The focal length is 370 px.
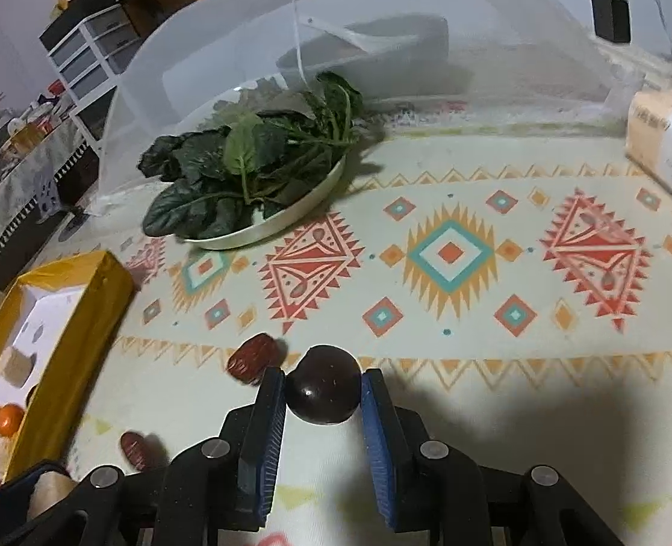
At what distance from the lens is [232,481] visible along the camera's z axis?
70mm

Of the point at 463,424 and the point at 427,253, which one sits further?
the point at 427,253

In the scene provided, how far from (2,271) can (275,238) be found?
4.656ft

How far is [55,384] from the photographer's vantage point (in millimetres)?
202

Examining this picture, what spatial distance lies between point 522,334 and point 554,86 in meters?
0.219

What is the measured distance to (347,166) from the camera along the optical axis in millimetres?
311

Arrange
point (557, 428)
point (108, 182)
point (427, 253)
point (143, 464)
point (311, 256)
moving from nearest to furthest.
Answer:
point (557, 428)
point (143, 464)
point (427, 253)
point (311, 256)
point (108, 182)

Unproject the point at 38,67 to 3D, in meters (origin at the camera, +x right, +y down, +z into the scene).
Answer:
(-1.580, -1.135, 1.265)

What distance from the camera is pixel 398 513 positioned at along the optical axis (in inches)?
2.52

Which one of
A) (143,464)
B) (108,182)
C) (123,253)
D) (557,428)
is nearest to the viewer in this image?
(557,428)

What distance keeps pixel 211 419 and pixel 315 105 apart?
0.781 feet

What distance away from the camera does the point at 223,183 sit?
0.270 m

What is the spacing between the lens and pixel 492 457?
0.131 meters

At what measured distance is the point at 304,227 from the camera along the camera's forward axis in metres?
0.273

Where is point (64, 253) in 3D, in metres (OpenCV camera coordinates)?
(-0.397, -0.032, 0.437)

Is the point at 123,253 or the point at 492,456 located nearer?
the point at 492,456

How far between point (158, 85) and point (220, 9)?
13.7cm

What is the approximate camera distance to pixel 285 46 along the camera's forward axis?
1.345 feet

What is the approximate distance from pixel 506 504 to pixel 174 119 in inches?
21.71

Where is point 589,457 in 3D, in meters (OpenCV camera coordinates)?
(0.107, 0.076, 0.113)

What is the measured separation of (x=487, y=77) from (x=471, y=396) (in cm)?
26.4

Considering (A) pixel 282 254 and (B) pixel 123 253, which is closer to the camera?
(A) pixel 282 254

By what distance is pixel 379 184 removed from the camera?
0.914 feet
